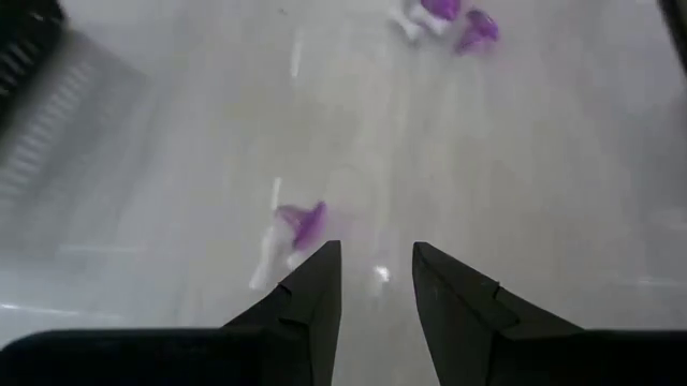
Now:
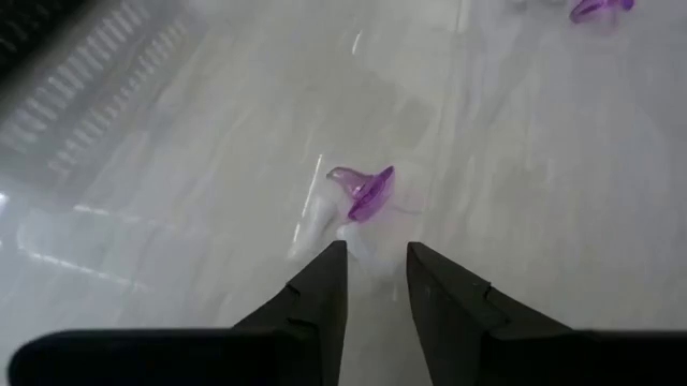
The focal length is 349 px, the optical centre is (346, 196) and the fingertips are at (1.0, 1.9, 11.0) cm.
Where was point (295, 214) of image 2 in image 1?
[253, 247]
